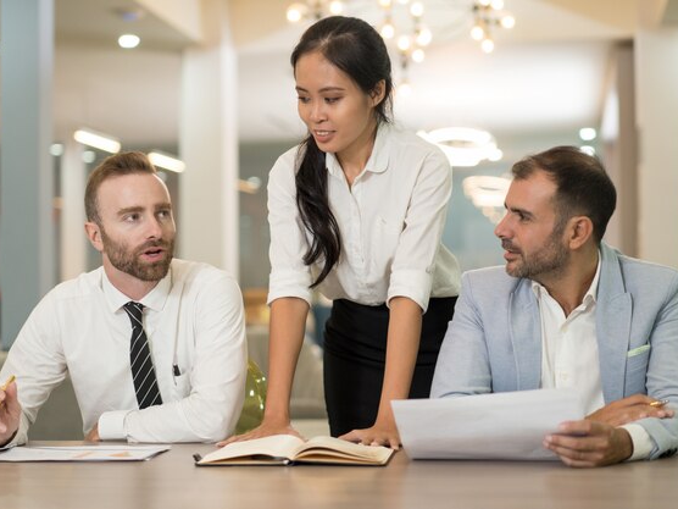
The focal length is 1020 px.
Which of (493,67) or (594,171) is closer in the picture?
(594,171)

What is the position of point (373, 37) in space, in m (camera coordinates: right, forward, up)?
(0.08, 2.37, 0.50)

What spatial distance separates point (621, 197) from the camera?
9.23m

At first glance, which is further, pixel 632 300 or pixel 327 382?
pixel 327 382

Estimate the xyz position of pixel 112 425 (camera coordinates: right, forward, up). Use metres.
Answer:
(-0.50, 2.23, -0.37)

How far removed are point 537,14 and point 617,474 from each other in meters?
7.15

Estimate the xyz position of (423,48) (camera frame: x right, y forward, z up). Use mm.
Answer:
(735, 8859, 1789)

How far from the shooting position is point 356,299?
260 centimetres

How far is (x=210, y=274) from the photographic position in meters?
2.55

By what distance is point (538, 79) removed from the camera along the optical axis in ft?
35.7

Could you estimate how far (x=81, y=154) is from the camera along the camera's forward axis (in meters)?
13.6

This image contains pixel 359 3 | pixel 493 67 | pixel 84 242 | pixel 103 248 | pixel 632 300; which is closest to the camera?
pixel 632 300

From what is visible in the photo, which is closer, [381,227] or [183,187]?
[381,227]

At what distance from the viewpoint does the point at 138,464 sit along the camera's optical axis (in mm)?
1825

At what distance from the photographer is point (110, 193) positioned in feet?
8.10

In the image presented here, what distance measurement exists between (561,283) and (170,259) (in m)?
0.93

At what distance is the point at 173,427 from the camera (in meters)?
2.22

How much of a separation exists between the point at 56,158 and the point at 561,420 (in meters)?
12.7

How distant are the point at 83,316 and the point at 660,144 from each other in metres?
6.53

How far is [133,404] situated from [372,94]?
0.94m

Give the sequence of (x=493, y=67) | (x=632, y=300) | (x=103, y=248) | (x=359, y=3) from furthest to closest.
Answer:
1. (x=493, y=67)
2. (x=359, y=3)
3. (x=103, y=248)
4. (x=632, y=300)

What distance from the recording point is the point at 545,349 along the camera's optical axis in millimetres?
2209

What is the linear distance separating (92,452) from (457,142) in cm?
932
